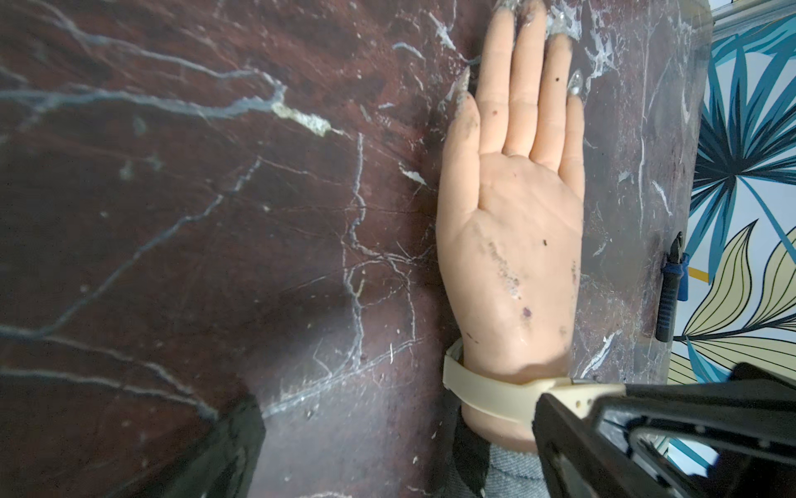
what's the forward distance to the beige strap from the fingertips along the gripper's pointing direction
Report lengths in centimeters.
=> Approximately 1.8 cm.
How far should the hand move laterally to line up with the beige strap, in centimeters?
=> My estimate is 4.6 cm right.
